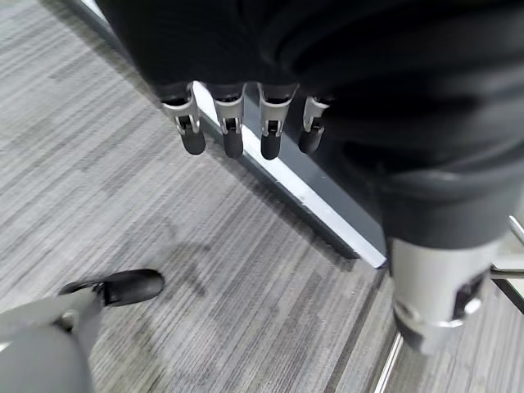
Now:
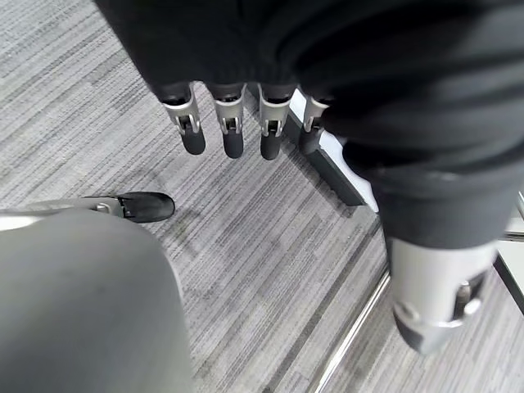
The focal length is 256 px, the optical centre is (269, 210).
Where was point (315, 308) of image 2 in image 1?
[327, 380]
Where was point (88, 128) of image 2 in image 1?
[76, 213]
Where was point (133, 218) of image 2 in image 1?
[117, 302]
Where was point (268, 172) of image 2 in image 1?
[259, 233]
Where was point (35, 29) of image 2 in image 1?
[28, 126]
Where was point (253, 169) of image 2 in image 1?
[244, 233]
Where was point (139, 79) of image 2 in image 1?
[128, 161]
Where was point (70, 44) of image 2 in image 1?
[61, 137]
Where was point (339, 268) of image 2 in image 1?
[347, 328]
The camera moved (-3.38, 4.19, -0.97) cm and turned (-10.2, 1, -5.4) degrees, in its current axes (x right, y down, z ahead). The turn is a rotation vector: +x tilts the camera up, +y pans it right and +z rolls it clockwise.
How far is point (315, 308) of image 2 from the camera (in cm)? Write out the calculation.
Match in image 1: (327, 380)
Lens distortion: small
Without the rotation = (327, 380) rotated by (10.2, -1, 5.4) degrees = (304, 324)
Shift in y = 324 - 308 = 16 px
Pixels from centre = 324 - 210 = 114 px
Depth = (focal length * move down - pixels from centre * move ahead) / shift = (256 * 4.19 - 114 * (-0.97)) / 16 = (1072.64 - (-110.58)) / 16 = 1183.22 / 16 = 74.0 cm
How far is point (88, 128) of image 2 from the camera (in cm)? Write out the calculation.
Match in image 1: (76, 213)
Lens distortion: small
Without the rotation = (76, 213) rotated by (10.2, -1, 5.4) degrees = (68, 148)
Shift in x = 68 - 88 = -20 px
Pixels from centre = 68 - 269 = -201 px
Depth = (focal length * move right - pixels from centre * move ahead) / shift = (256 * (-3.38) - (-201) * (-0.97)) / (-20) = (-865.28 - 194.97) / (-20) = -1060.25 / (-20) = 53.0 cm
